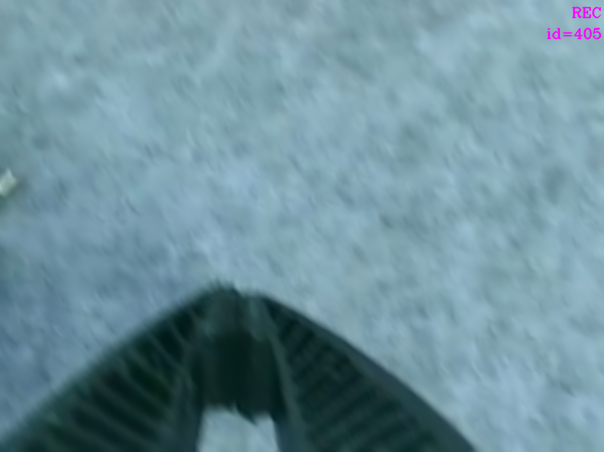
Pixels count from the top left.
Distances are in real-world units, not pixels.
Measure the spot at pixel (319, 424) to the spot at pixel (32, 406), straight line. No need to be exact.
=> approx. 8 centimetres
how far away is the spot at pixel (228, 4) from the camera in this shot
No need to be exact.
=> approx. 16 centimetres
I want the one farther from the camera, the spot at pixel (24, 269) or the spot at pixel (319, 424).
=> the spot at pixel (24, 269)
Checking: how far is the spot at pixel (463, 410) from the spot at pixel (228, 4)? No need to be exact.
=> approx. 10 centimetres
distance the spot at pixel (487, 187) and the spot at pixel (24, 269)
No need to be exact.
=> approx. 10 centimetres
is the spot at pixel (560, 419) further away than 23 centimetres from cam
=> nope
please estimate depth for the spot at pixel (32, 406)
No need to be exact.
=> approx. 16 centimetres
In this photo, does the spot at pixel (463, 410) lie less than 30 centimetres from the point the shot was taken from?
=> yep
